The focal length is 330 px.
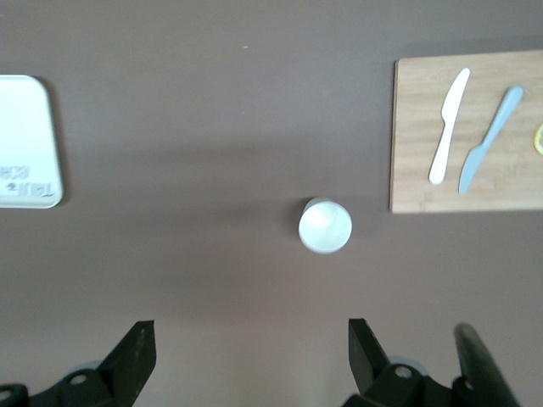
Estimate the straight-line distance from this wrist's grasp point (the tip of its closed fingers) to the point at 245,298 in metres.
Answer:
0.46

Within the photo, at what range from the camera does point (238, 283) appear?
604 mm

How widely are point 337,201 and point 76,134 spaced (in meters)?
0.46

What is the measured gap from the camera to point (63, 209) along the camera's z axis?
585 millimetres

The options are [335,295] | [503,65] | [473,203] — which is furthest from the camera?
[335,295]

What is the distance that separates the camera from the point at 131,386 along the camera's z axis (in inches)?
4.93

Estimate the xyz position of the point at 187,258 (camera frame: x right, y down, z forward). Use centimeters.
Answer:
(-15.5, 9.7, 59.6)

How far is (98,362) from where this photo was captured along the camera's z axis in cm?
66.5

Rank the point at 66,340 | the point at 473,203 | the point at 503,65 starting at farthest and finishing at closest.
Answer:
the point at 66,340 > the point at 473,203 > the point at 503,65

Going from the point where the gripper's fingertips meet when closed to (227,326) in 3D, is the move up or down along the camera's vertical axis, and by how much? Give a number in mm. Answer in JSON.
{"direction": "down", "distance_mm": 173}

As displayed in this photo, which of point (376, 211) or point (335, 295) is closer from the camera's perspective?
point (376, 211)

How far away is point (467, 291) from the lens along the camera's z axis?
0.58 metres

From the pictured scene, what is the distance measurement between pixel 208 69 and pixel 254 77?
7.5 centimetres

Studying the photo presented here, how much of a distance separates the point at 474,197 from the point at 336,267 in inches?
10.04

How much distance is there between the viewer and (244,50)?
50.5cm

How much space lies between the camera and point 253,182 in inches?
21.90

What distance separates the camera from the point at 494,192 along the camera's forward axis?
528mm

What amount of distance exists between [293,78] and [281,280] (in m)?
0.35

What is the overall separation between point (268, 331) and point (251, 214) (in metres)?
0.23

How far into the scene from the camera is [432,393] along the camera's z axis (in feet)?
0.33

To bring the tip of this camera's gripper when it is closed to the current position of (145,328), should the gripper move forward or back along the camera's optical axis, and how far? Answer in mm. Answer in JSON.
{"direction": "back", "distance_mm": 24}

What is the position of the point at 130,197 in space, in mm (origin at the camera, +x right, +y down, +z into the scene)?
(-251, -13, 573)

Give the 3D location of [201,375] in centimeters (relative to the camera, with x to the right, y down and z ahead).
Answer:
(-14.5, 34.5, 65.9)

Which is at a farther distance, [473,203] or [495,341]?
[495,341]

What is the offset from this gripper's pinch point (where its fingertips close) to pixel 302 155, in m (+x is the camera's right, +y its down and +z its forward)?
(0.059, -0.141, 0.377)

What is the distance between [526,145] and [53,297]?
87.5 cm

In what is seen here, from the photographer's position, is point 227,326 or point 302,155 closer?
point 302,155
